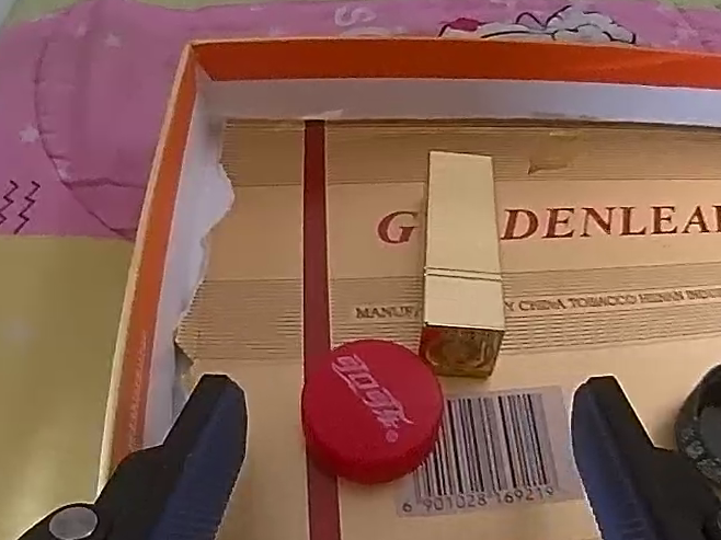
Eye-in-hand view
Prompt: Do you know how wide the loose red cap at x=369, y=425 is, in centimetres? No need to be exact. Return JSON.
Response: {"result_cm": 3}

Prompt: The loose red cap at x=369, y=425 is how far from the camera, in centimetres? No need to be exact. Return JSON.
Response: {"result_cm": 13}

